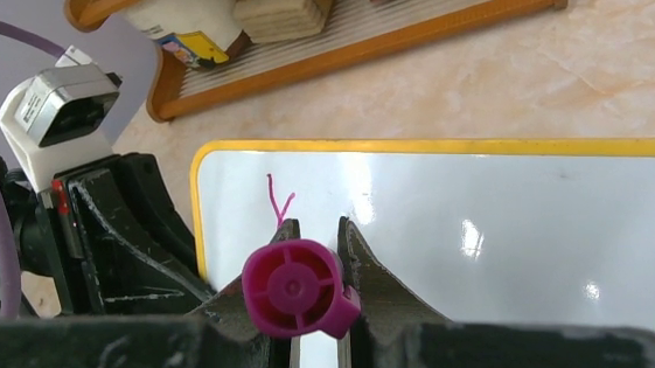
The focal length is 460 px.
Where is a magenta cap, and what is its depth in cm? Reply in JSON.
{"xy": [292, 279], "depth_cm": 7.7}
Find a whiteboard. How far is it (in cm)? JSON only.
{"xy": [593, 240], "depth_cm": 15.8}
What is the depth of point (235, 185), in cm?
25.3
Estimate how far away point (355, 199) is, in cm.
21.0
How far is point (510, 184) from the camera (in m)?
0.17
